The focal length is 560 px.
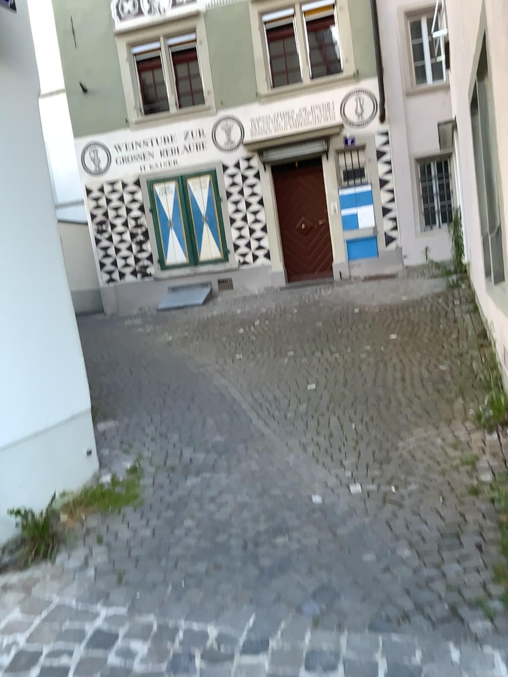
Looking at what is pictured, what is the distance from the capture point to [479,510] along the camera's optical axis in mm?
2354

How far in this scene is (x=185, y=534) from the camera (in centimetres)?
242

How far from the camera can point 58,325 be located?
114 inches

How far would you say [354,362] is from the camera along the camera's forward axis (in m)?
4.88

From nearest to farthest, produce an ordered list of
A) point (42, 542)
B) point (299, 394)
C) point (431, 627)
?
point (431, 627) → point (42, 542) → point (299, 394)

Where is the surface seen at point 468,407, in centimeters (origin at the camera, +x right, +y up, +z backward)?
(144, -51, -376)

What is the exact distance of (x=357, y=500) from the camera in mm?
2576

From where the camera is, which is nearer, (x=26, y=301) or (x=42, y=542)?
(x=42, y=542)

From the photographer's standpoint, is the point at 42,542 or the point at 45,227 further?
the point at 45,227

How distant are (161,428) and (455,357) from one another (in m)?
2.24

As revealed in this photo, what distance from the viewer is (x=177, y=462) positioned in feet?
10.6

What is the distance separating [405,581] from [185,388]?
2.84 metres

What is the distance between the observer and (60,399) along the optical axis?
2848 millimetres

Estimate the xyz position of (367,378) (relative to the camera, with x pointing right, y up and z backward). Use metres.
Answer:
(0.93, -0.38, -4.57)

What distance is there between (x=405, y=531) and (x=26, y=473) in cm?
170

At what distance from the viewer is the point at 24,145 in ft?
9.09

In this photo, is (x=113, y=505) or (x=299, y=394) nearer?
(x=113, y=505)

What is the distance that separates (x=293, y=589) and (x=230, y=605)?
0.79 feet

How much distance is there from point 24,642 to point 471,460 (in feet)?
7.03

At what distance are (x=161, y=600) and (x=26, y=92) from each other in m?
2.46

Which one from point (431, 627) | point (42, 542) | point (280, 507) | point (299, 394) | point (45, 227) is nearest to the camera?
point (431, 627)

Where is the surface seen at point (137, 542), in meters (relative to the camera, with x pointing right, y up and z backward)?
(-0.48, -0.89, -2.37)

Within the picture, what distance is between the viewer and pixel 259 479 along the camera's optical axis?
2.95 meters
